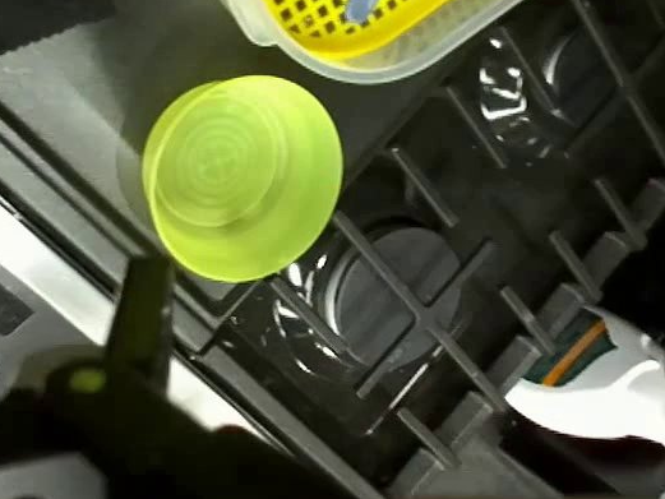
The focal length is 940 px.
Does the small green cup stretch wider than 10 inches?
No.
Please compare the stove and the small green cup and say which is nearer to the camera.
That's the small green cup.
How far from the small green cup located at x=243, y=178 is the stove located at x=392, y=289? Give it in inches.
7.2 inches or so.
